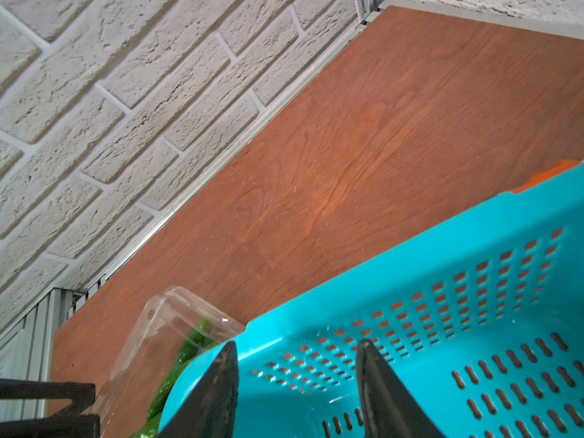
Camera distance of the spot at pixel 263,168? Roughly is fine.
About 333 mm
Is the spot at pixel 571,280 or is the spot at pixel 276,156 the farther one from the camera?
The spot at pixel 276,156
Tell me: the spot at pixel 317,45 or the spot at pixel 364,145, which is nearer the camera?
The spot at pixel 364,145
Estimate the distance from the camera to the spot at pixel 35,73. Roughly is fine.
About 286 mm
How far away does the spot at pixel 141,363 sit from the point where this was shot? Roughly is fine.
About 286 mm
